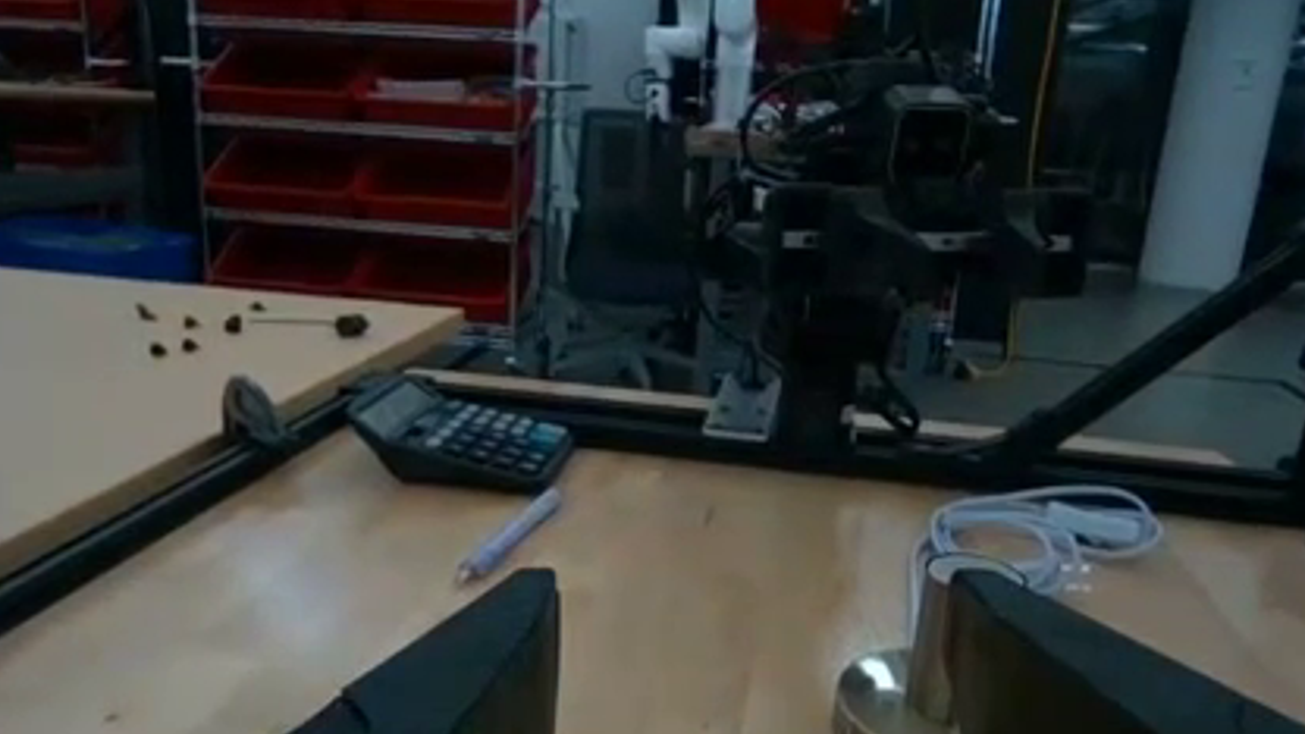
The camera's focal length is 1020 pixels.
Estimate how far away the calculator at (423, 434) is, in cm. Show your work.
Physical size: about 15.0 cm
Endpoints: (353, 411), (553, 476)
Size in the image = sqrt((553 - 353)^2 + (476 - 411)^2) = 210 px
Distance from the camera = focal length * physical size / size in the image = 1020 * 15.0 / 210 = 72.9 cm
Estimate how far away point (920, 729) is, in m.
0.413
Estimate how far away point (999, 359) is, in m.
3.898
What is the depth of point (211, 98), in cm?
322.0
